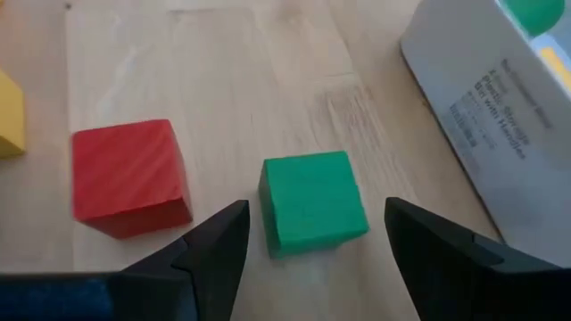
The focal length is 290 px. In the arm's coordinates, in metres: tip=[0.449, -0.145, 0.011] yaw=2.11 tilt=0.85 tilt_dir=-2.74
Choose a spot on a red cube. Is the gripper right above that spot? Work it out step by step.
Red cube: at (130, 175)
Where the gripper would land: (314, 211)
Offset right in the image ≈ -0.060 m
Offset up in the image ≈ 0.002 m
Image right, in the arm's axes = (cos(yaw), sin(yaw)) = (cos(2.11), sin(2.11)) = (-0.513, 0.858)
Image up, in the arm's axes = (-sin(yaw), cos(yaw)) = (-0.858, -0.513)
Move = offset right × image right + offset up × image up = -0.060 × (-0.513, 0.858) + 0.002 × (-0.858, -0.513) = (0.029, -0.053) m
New position = tip + move = (0.449, -0.145) + (0.029, -0.053) = (0.478, -0.198) m
Distance to move = √(0.029² + (-0.053)²) = 0.060 m
Lined up (within 0.02 m)? 0.060 ≥ 0.02, so no
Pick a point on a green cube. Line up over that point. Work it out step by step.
Green cube: at (312, 201)
Where the gripper would land: (314, 211)
Offset right in the image ≈ -0.005 m
Offset up in the image ≈ -0.002 m
Image right, in the arm's axes = (cos(yaw), sin(yaw)) = (cos(2.11), sin(2.11)) = (-0.513, 0.858)
Image up, in the arm's axes = (-sin(yaw), cos(yaw)) = (-0.858, -0.513)
Move = offset right × image right + offset up × image up = -0.005 × (-0.513, 0.858) + (-0.002) × (-0.858, -0.513) = (0.004, -0.003) m
New position = tip + move = (0.449, -0.145) + (0.004, -0.003) = (0.453, -0.148) m
Distance to move = √(0.004² + (-0.003)²) = 0.005 m
Lined up already (within 0.02 m)? 0.005 < 0.02, so yes
